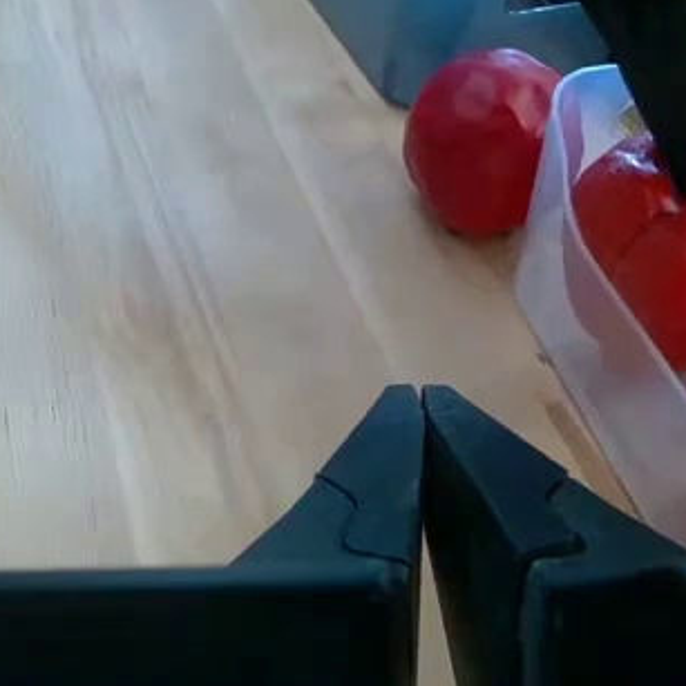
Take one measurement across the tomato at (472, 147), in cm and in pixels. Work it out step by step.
Physical size ≈ 6.8 cm
Edge pixels: (451, 234), (496, 49)
Size in the image = √((496 - 451)² + (234 - 49)²) = 190 px
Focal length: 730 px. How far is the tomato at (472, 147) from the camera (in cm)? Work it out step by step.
Distance = focal length · physical size / size in the image = 730 · 6.8 / 190 = 26.1 cm
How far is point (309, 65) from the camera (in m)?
0.345
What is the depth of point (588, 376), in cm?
22.6
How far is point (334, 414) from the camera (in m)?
0.232
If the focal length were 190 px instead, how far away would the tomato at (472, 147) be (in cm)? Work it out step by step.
Distance = focal length · physical size / size in the image = 190 · 6.8 / 190 = 6.8 cm
